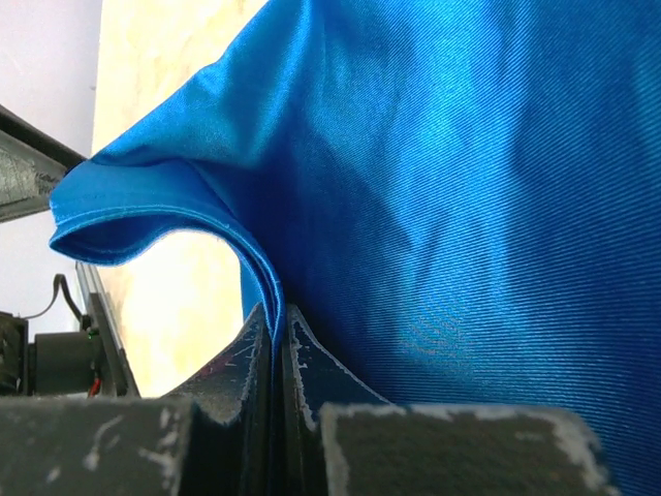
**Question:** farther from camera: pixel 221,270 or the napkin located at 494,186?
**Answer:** Pixel 221,270 is further.

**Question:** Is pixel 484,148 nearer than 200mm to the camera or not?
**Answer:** Yes

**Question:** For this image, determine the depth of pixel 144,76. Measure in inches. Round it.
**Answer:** 14in or so.

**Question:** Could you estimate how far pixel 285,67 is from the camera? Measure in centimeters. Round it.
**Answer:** Maybe 15cm.

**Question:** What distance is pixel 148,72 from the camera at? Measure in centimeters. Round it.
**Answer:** Approximately 35cm.

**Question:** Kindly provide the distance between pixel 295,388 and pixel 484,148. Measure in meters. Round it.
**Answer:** It's about 0.07m.

